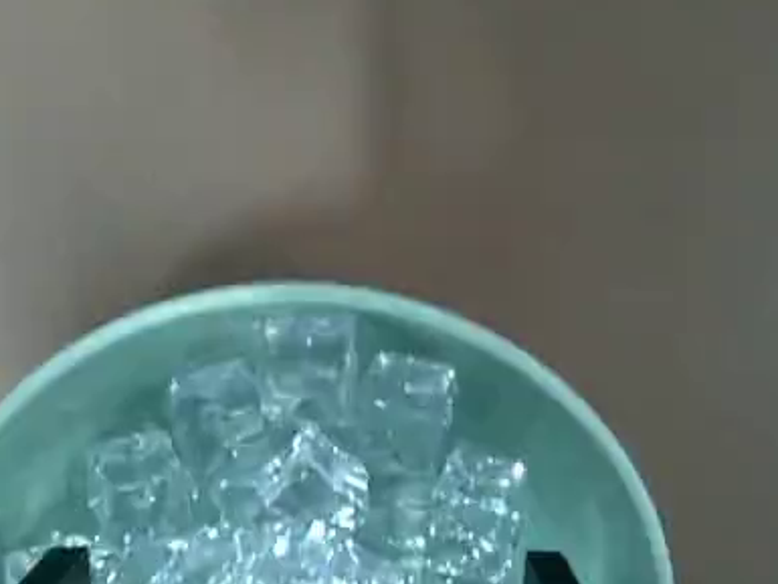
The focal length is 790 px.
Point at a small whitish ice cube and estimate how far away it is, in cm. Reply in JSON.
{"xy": [405, 391], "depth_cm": 16.0}
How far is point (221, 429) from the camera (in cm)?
16.3
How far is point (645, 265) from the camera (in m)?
0.18
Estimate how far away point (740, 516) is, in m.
0.19
